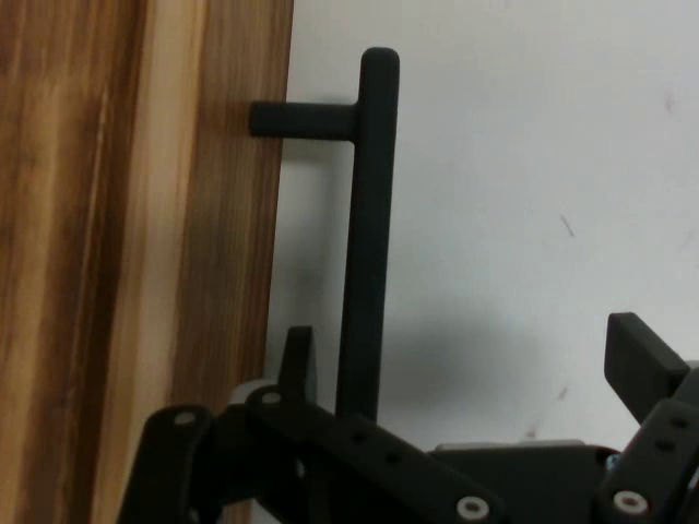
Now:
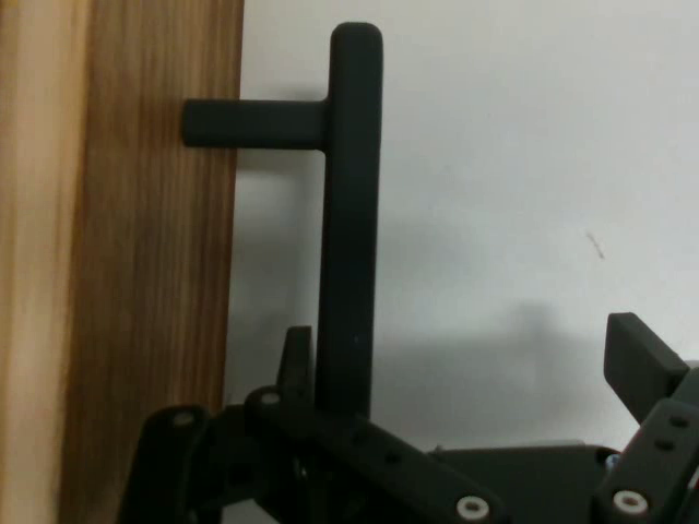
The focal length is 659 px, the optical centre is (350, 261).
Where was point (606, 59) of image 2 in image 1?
[580, 82]
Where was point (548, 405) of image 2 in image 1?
[523, 354]
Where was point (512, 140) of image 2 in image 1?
[503, 143]
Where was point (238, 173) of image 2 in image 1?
[283, 161]
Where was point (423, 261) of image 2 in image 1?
[428, 237]
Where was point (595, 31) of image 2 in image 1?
[573, 59]
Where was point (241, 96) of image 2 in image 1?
[288, 101]
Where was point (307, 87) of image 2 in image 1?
[341, 95]
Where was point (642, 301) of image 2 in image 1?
[601, 274]
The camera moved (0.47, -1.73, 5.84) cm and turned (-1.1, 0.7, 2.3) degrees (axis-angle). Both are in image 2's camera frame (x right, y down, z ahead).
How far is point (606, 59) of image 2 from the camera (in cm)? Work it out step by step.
Same point in image 1: (580, 82)
Lens distortion: small
Without the rotation = (580, 82) rotated by (1.1, -0.7, -2.3) degrees = (565, 60)
Disparity in x = 565 − 606 = -41 px
Pixels from centre = 565 − 350 = 215 px
Depth = (focal length × move right − pixels from centre × move ahead) / disparity = (659 × 0.47 − 215 × 5.84) / (-41) = (309.73 − 1255.6) / (-41) = -945.87 / (-41) = 23.1 cm
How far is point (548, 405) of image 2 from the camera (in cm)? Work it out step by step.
Same point in image 1: (523, 354)
Lens distortion: small
Without the rotation = (523, 354) rotated by (1.1, -0.7, -2.3) degrees = (517, 334)
Disparity in y = 334 − 405 = -71 px
Pixels from centre = 334 − 261 = 73 px
Depth = (focal length × move down − pixels from centre × move ahead) / disparity = (659 × (-1.73) − 73 × 5.84) / (-71) = (-1140.07 − 426.32) / (-71) = -1566.39 / (-71) = 22.1 cm
